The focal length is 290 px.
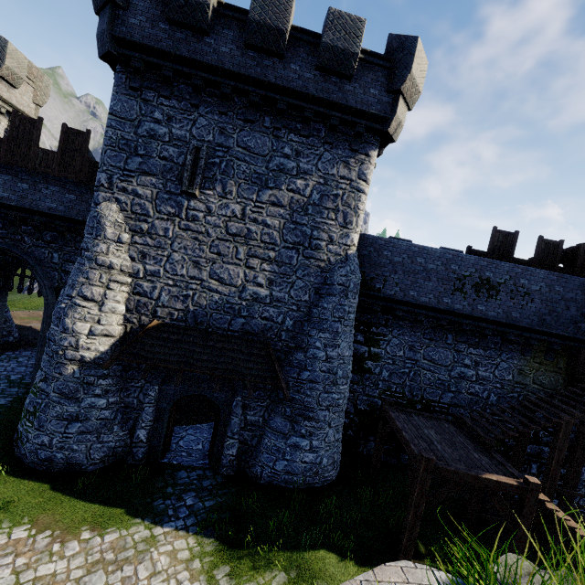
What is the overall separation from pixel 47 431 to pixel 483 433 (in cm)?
1503

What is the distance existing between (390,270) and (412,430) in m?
6.46

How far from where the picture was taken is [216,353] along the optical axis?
10.5 m

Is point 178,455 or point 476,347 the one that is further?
point 476,347

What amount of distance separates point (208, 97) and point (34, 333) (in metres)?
22.0

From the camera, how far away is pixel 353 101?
34.8 feet

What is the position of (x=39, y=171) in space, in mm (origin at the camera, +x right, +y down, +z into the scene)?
(-10598, -5079, 12266)

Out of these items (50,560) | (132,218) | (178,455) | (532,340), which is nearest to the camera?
(50,560)

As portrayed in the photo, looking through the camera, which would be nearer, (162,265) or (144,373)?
(144,373)

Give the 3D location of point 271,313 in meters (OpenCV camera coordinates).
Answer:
(-0.83, 0.83, 11.26)

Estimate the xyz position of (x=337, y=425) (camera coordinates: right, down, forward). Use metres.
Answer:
(1.77, 5.19, 11.41)

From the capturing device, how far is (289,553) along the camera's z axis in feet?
26.6

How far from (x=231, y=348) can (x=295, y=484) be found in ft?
17.7

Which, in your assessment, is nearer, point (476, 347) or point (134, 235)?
point (134, 235)

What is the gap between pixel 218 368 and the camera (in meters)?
10.3

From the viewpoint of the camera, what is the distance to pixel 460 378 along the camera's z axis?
13477 millimetres

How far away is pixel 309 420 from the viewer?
10.9 m

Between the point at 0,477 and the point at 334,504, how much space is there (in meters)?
10.6

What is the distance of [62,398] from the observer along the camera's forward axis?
32.3 feet

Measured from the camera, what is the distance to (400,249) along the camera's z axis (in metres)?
12.9

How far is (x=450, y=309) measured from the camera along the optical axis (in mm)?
12859

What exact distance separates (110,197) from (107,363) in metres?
5.71

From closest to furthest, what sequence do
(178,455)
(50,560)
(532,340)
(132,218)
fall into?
(50,560) → (132,218) → (178,455) → (532,340)
